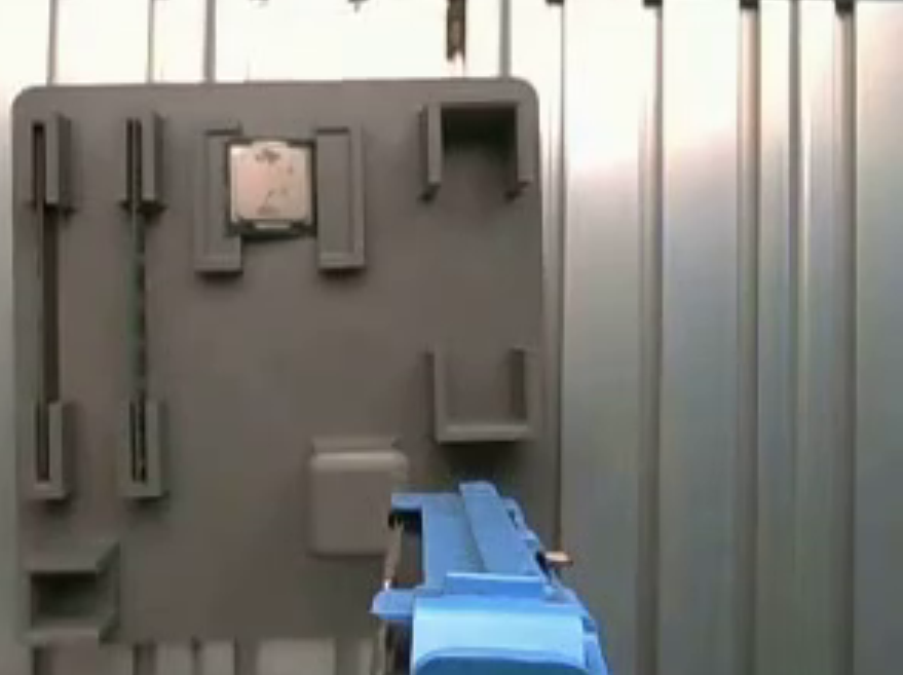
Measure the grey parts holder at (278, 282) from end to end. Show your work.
Actual span ≈ 21.6 cm
Edge pixels: (277, 85), (289, 637)
Span in the image = sqrt((289 - 277)^2 + (637 - 85)^2) = 552 px
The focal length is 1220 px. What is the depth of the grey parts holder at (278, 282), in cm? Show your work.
Depth = focal length * actual span / span in the image = 1220 * 21.6 / 552 = 47.7 cm
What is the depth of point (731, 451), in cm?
49.1
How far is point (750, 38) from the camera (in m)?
0.500
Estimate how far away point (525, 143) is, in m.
0.452
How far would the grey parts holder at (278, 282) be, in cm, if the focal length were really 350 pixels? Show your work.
Depth = focal length * actual span / span in the image = 350 * 21.6 / 552 = 13.7 cm
